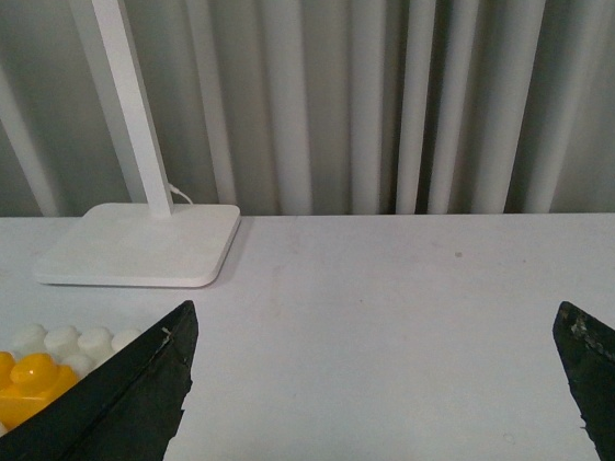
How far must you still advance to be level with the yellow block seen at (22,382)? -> roughly 12.3 centimetres
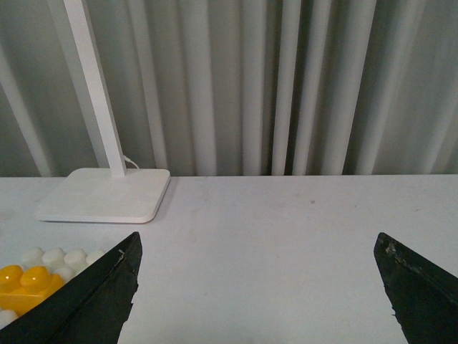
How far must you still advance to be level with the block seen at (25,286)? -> roughly 12.5 centimetres
